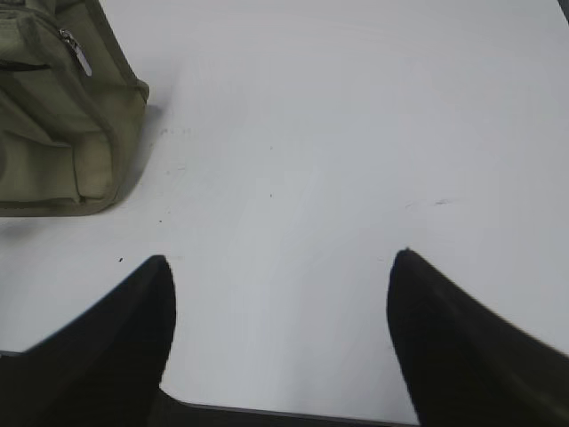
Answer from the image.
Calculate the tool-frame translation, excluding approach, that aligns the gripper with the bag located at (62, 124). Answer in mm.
Left: 180 mm, then down: 25 mm
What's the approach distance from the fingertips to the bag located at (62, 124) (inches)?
10.5 in
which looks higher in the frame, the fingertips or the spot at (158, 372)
The fingertips
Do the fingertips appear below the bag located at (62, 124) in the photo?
Yes
